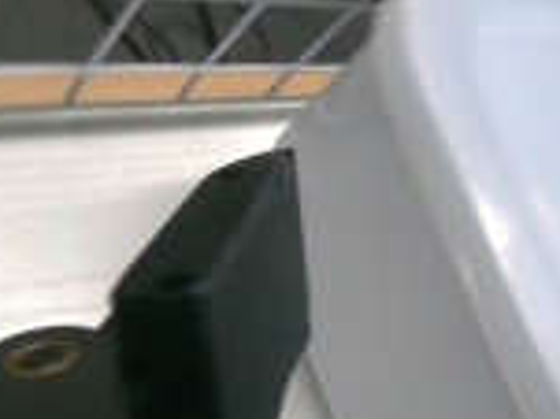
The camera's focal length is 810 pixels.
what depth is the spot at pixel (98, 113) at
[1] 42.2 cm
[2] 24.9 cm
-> [1]
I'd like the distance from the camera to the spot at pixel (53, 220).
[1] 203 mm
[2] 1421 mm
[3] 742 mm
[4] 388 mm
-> [4]
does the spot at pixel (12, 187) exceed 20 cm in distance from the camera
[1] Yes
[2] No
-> [1]
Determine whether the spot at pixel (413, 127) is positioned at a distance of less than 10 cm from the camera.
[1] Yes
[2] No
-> [2]
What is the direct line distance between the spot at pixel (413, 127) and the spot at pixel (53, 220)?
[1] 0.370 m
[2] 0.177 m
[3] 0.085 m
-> [2]
